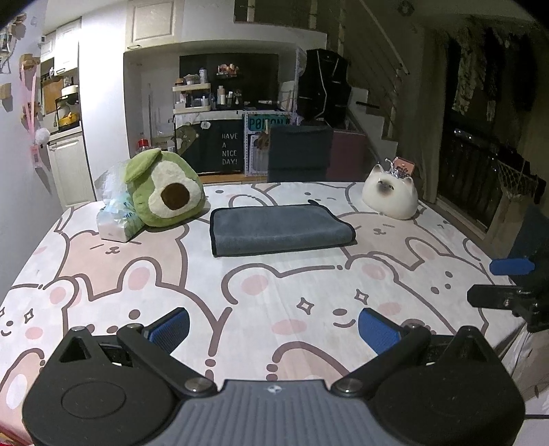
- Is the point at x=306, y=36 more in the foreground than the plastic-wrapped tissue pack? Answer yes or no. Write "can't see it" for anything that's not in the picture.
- No.
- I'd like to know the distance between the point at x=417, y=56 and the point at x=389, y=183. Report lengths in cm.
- Approximately 286.5 cm.
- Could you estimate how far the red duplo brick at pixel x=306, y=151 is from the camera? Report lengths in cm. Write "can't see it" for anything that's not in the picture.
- can't see it
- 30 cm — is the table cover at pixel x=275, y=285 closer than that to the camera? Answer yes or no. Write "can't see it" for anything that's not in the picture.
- No.
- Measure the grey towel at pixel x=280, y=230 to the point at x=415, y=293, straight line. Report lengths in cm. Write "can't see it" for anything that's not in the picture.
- Approximately 31.1 cm.
